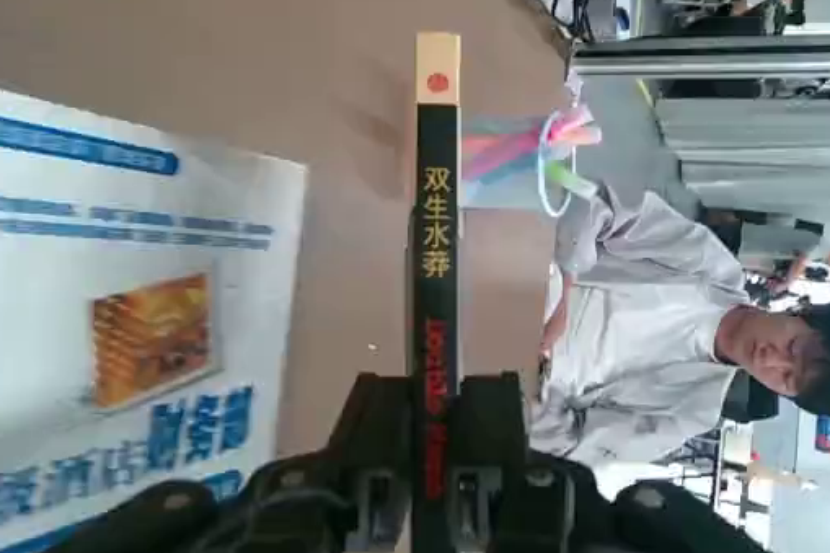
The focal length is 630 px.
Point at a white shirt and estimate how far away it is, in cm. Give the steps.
Position in the image: (638, 382)
Endpoints: (623, 461), (662, 201)
Size in pixels = sqrt((662 - 623)^2 + (461 - 201)^2) = 263 px
Physical size ≈ 53.2 cm
Depth = focal length * physical size / size in pixels = 630 * 53.2 / 263 = 127.4 cm
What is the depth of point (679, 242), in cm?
127.2
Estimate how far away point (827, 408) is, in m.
1.204
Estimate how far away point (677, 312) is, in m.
1.268
